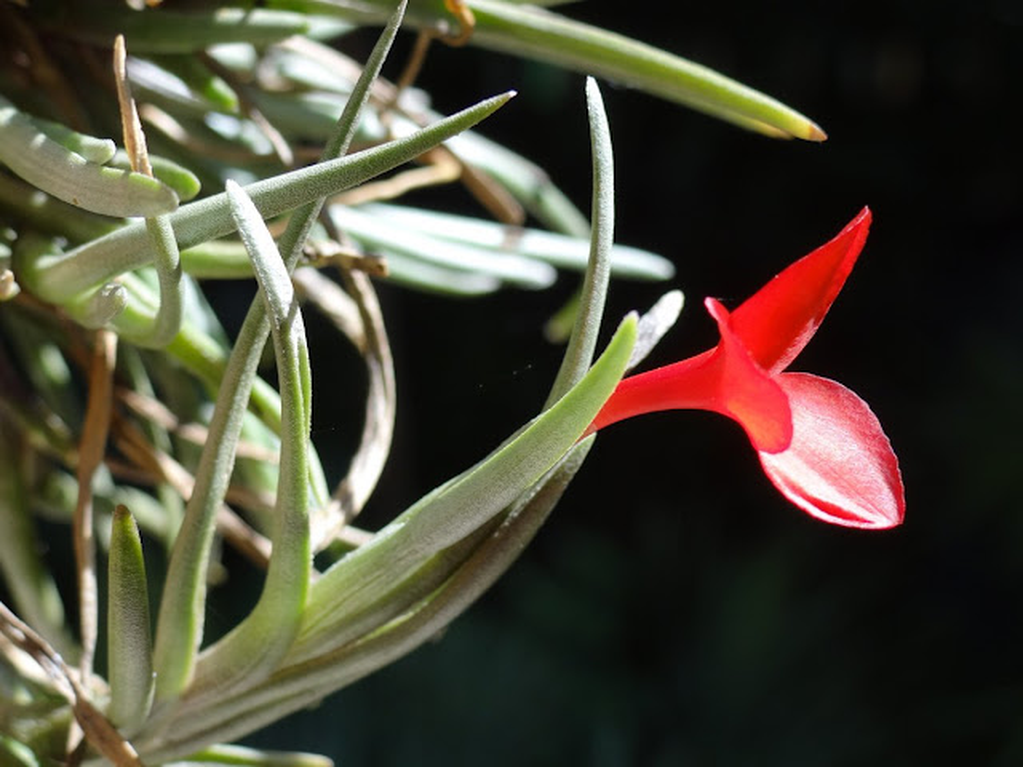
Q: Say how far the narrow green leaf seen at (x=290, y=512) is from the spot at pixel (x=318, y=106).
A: 6.7 centimetres
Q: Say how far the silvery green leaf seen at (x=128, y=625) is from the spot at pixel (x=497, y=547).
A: 3.0 centimetres
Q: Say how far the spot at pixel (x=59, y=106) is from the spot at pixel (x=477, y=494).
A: 6.0 centimetres
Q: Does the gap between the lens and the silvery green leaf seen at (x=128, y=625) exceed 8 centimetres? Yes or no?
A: yes
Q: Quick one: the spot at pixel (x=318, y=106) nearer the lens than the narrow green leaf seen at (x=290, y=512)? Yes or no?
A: no
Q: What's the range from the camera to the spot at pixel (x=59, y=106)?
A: 17.7 centimetres
